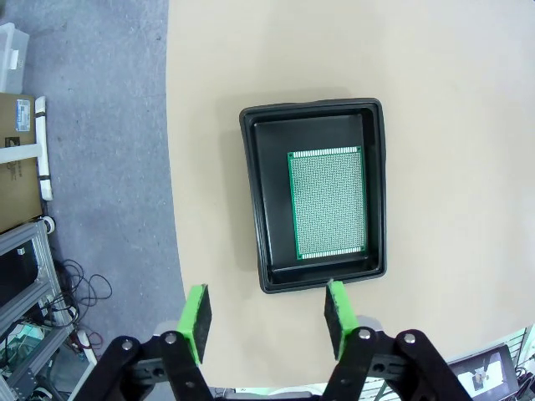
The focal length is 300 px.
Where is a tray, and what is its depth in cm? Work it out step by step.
Pixel: (272, 200)
Opposite edges: (252, 200), (385, 185)
Apparent size = √((385 − 252)² + (200 − 185)²) = 134 px
Physical size ≈ 13.4 cm
Distance = focal length × physical size ÷ apparent size = 300 × 13.4 ÷ 134 = 30.0 cm
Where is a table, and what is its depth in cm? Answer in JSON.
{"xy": [452, 125], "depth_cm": 30.5}
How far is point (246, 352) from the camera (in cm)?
36.8
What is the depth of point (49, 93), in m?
1.058
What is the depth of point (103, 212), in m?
1.205
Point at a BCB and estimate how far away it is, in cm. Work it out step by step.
Pixel: (327, 204)
Opposite edges: (324, 148), (333, 255)
Apparent size = √((333 − 324)² + (255 − 148)²) = 107 px
Physical size ≈ 12.0 cm
Distance = focal length × physical size ÷ apparent size = 300 × 12.0 ÷ 107 = 33.6 cm
